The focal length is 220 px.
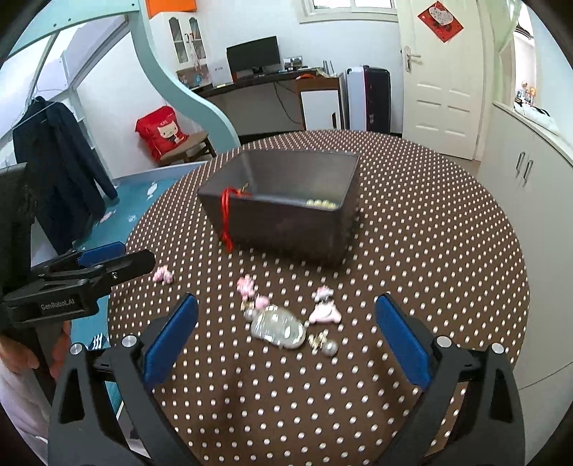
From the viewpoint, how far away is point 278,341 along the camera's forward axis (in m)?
0.15

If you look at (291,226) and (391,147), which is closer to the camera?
(291,226)

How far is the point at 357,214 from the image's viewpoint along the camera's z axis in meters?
0.24

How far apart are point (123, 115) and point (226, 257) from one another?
182.1 cm

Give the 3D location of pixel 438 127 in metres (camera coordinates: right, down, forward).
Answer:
(1.427, -0.996, 1.524)

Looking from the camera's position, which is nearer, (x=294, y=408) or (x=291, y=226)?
(x=294, y=408)

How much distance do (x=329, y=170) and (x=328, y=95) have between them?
1395mm

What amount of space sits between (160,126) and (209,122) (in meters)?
1.13

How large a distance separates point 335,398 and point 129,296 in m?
0.24

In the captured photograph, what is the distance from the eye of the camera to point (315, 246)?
0.18 m

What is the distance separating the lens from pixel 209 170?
0.40 m

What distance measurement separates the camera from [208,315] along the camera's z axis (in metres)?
0.18

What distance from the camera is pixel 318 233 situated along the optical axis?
0.17 m

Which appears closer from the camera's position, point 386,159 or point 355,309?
point 355,309

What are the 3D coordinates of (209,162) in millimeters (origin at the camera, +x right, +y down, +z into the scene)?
(-161, -148, 428)

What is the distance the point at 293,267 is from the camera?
0.671 ft

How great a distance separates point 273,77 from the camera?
4.637ft

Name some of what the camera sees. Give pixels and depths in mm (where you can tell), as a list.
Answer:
- silvery brooch [277, 326]: 154 mm
- round brown polka-dot table [429, 233]: 201 mm
- dark grey open box [286, 214]: 170 mm
- pearl earring [328, 346]: 140 mm
- red cord [226, 218]
